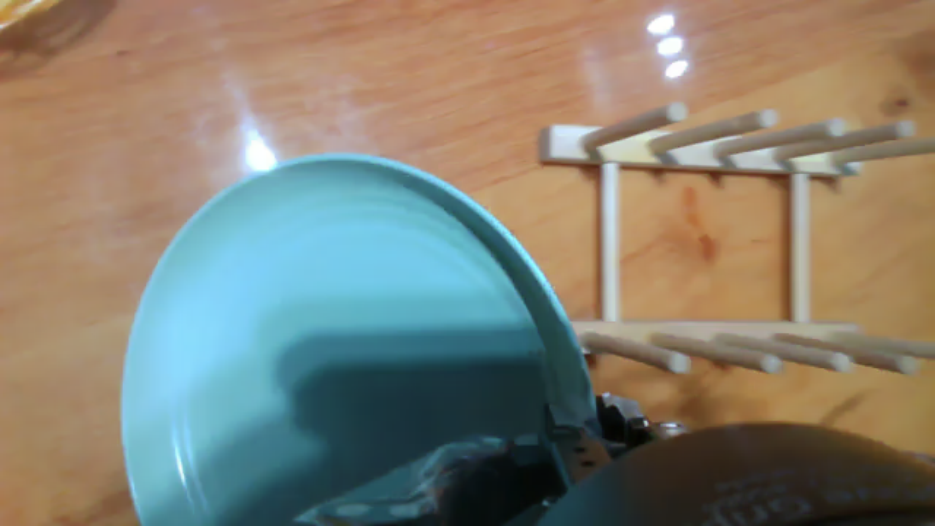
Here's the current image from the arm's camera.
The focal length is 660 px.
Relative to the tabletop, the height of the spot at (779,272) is 0 inches.
